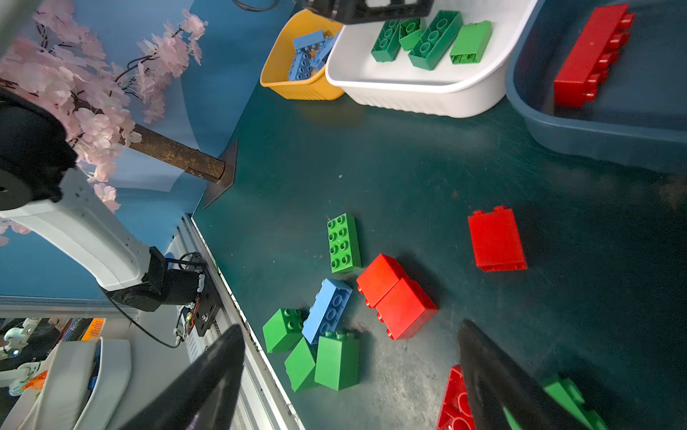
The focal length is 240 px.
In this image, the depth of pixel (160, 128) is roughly 62.3 centimetres.
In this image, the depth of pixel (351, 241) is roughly 28.8 centimetres.
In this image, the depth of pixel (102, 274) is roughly 36.5 centimetres.
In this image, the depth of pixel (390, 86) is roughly 26.3 centimetres.
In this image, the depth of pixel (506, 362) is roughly 7.0 centimetres.
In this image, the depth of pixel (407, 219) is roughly 26.8 centimetres.
